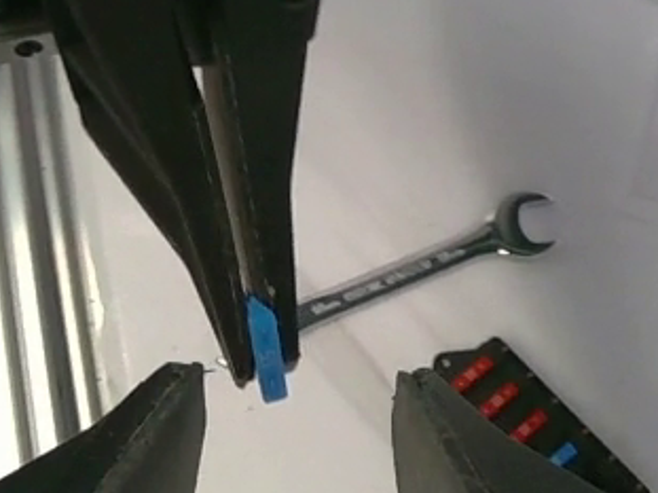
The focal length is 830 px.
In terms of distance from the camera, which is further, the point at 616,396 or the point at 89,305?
the point at 89,305

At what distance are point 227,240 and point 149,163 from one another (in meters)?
0.021

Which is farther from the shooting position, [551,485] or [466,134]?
[466,134]

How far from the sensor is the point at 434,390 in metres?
0.126

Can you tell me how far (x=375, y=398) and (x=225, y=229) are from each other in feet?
0.757

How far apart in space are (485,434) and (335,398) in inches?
10.79

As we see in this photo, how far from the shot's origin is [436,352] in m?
0.379

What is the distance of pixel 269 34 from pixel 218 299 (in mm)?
53

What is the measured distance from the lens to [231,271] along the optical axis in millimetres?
162

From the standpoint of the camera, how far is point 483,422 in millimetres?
112

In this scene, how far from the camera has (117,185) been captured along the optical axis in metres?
0.423

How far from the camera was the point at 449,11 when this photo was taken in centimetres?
44.1

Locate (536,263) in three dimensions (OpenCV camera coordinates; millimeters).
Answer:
(96, 8, 389)

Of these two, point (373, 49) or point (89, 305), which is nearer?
point (89, 305)

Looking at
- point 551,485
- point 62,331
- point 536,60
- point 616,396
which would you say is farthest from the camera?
point 536,60

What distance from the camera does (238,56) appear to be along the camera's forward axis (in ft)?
0.457

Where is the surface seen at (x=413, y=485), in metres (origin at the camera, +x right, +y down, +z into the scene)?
(0.012, 0.035, 0.119)

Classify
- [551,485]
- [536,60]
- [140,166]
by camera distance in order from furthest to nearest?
[536,60] > [140,166] > [551,485]

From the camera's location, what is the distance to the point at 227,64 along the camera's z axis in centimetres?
14.1

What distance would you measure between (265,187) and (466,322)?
0.800 ft

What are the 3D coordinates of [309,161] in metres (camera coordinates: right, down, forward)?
(-0.010, -0.042, 0.418)

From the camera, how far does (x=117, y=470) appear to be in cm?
9.1

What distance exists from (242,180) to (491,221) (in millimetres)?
256
